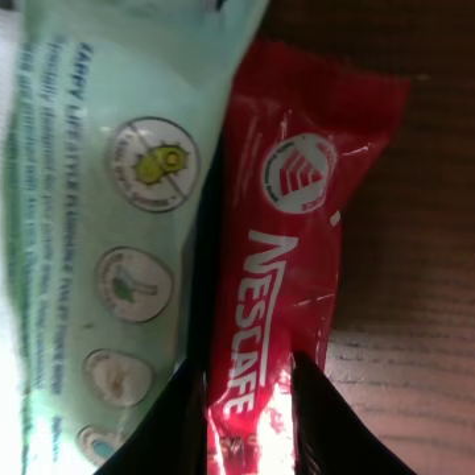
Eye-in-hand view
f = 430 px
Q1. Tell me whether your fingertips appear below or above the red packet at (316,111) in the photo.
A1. below

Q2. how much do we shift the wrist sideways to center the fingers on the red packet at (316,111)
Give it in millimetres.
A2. right by 13 millimetres

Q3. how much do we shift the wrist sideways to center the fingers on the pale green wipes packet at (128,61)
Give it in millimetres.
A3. left by 13 millimetres

